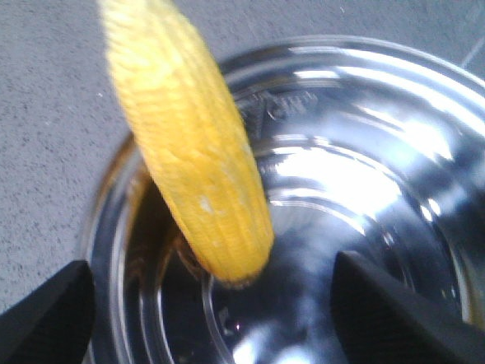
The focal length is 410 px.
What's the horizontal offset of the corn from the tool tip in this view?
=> left: 1.0 cm
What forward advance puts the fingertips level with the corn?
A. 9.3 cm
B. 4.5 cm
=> B.
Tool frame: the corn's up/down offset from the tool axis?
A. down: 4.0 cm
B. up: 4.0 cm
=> B.
